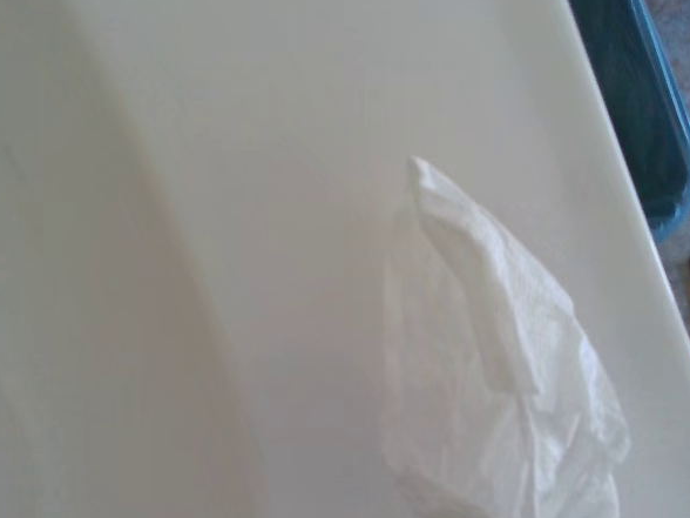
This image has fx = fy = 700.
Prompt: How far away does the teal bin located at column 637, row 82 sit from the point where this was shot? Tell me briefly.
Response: Estimated at 63.3 centimetres.

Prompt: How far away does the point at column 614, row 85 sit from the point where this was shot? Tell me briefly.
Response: Estimated at 66.2 centimetres.

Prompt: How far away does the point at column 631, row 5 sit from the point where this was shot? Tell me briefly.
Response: Estimated at 60.5 centimetres.

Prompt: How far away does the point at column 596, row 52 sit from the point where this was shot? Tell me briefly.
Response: Estimated at 66.9 centimetres.

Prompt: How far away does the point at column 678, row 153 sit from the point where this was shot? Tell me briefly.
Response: Estimated at 61.7 centimetres.

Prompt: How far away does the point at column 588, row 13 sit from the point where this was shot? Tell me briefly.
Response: Estimated at 65.9 centimetres.

